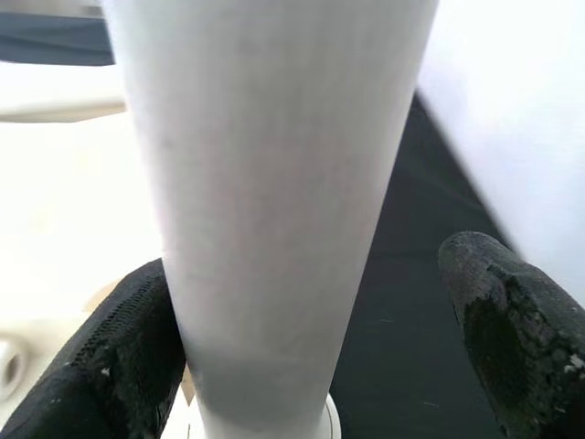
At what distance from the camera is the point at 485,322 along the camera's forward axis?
0.07 meters

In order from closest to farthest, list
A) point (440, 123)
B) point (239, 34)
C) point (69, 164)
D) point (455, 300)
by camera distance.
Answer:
point (239, 34) < point (455, 300) < point (69, 164) < point (440, 123)

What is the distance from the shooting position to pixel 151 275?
7.6cm

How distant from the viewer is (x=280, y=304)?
59mm

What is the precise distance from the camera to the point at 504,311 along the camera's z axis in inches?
2.75

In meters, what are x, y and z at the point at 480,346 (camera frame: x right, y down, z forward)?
(0.038, 0.026, 0.075)

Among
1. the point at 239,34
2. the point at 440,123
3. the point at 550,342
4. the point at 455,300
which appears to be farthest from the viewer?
the point at 440,123

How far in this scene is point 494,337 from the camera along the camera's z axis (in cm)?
7.1

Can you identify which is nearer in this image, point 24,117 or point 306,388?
point 306,388

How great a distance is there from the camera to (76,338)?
63 millimetres

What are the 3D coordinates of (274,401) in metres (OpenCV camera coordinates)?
(-0.003, 0.037, 0.076)

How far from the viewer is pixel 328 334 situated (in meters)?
0.07

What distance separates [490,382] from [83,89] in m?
0.32

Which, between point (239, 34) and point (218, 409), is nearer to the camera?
point (239, 34)

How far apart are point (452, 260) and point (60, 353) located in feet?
0.27

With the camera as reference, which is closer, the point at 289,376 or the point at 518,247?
the point at 289,376

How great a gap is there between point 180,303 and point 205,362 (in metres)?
0.01

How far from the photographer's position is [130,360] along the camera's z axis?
0.06m

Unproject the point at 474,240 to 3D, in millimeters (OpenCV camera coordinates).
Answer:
(43, 5, 87)

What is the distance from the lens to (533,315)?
64mm

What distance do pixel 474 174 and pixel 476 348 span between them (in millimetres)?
293
